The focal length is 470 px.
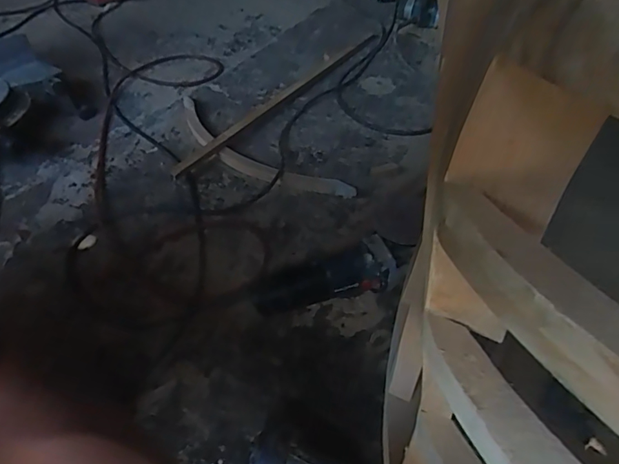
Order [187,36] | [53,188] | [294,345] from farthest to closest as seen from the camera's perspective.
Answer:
1. [187,36]
2. [53,188]
3. [294,345]

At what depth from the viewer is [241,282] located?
0.70 metres

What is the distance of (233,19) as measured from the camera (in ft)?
4.95

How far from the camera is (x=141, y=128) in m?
1.03

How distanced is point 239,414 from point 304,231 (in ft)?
1.05

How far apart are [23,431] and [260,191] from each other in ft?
2.13

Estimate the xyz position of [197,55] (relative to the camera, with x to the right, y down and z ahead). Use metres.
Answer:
(-0.305, -0.477, 1.289)

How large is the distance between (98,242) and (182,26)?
90.2 centimetres

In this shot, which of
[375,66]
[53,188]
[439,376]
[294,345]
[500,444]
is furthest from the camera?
[375,66]

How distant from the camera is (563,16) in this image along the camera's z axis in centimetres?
13.2

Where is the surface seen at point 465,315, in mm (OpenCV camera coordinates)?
(75, 40, 229)

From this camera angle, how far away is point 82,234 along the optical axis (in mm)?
789

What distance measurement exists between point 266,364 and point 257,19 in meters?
1.19

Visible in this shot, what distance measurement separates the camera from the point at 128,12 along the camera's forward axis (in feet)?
4.84

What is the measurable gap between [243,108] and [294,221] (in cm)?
40.2

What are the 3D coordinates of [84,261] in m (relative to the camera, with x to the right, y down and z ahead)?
(-0.357, 0.047, 0.747)

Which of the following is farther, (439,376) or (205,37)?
(205,37)

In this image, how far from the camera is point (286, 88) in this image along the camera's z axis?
3.661 ft

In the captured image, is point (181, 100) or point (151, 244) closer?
point (151, 244)

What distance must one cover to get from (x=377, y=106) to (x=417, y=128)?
123 millimetres

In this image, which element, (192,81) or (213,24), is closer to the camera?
(192,81)

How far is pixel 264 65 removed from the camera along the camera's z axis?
123.6cm

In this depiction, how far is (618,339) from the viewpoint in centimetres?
13.2
